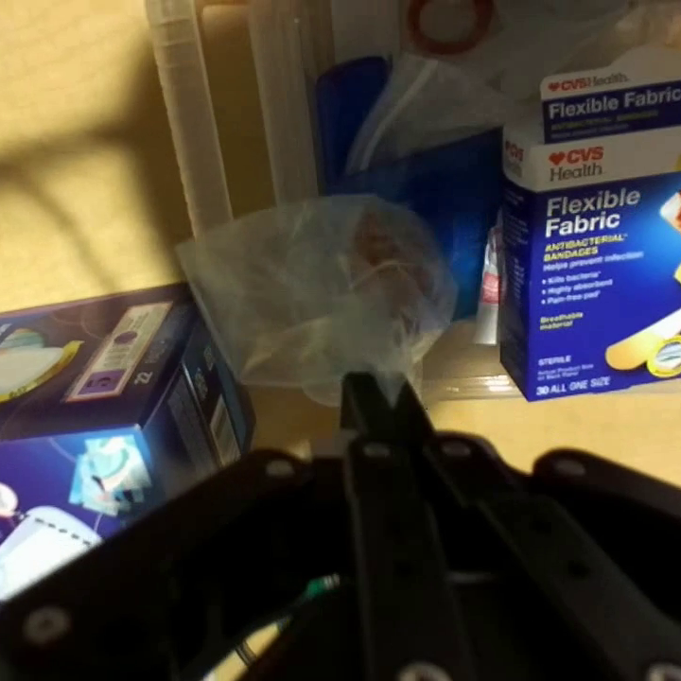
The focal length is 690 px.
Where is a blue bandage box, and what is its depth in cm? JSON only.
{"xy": [619, 256], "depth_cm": 26.1}
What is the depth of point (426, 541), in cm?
9.4
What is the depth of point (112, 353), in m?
0.303
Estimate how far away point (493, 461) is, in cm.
12.4
